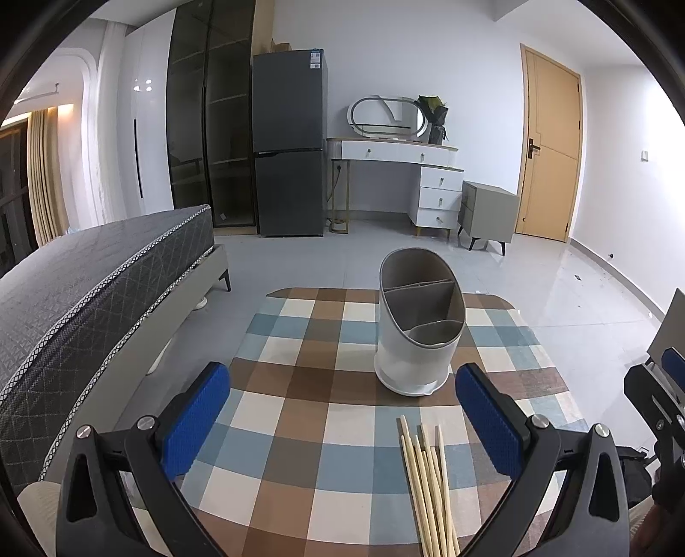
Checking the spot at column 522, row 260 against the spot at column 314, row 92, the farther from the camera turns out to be the spot at column 522, row 260.
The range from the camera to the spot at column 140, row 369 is 59 centimeters.
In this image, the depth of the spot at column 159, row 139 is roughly 154 centimeters.
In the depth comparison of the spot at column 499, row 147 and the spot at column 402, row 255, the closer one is the spot at column 402, row 255.
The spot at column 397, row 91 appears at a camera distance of 171 centimeters.
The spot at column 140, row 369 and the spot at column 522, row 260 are 233 centimeters apart.
